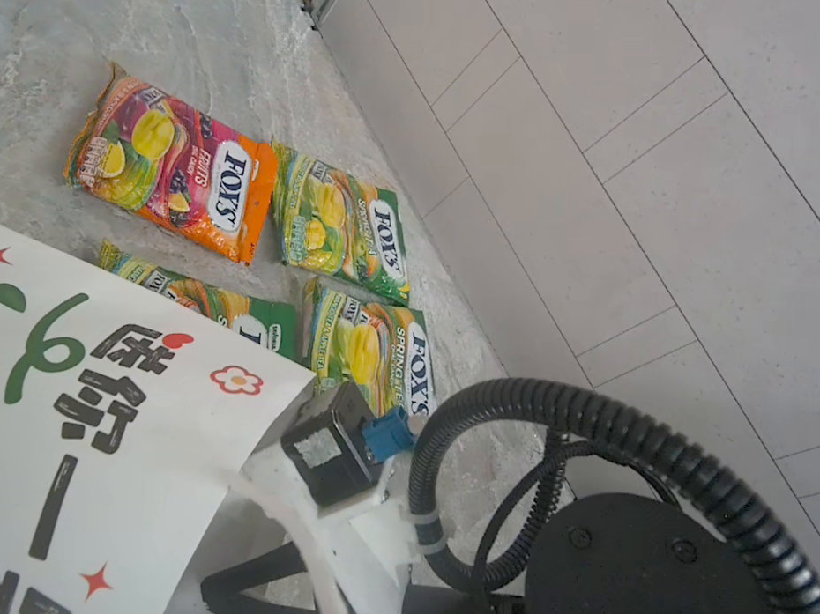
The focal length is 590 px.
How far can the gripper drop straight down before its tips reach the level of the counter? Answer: 311 mm
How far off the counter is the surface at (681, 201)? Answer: 234 mm
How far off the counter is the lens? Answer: 400 mm
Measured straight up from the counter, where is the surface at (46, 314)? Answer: 202 mm
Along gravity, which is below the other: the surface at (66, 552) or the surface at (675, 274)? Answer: The surface at (675, 274)
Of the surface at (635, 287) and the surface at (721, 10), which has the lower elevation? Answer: The surface at (635, 287)
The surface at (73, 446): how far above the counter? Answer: 226 mm
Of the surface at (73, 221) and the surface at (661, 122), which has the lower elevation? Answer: The surface at (73, 221)
